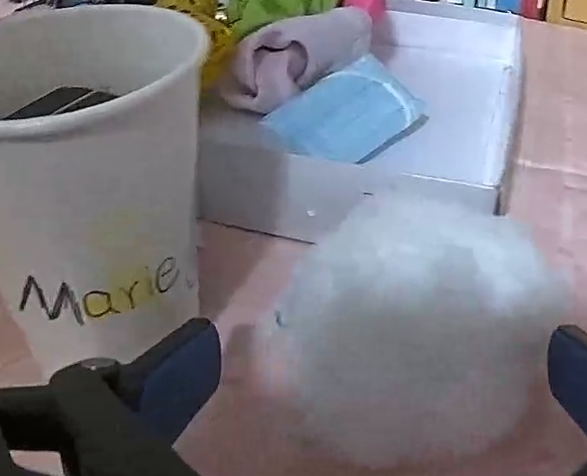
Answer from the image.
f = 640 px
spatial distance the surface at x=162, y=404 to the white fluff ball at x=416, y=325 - 6.2 centimetres.
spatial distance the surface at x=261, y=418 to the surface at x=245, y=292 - 5.1 centimetres.
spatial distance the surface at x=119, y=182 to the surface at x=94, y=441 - 6.8 centimetres.
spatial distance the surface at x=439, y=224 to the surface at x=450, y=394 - 4.0 centimetres.
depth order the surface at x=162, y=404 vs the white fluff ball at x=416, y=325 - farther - The white fluff ball at x=416, y=325.
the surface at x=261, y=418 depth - 16.8 centimetres.
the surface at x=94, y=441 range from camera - 7.4 centimetres.
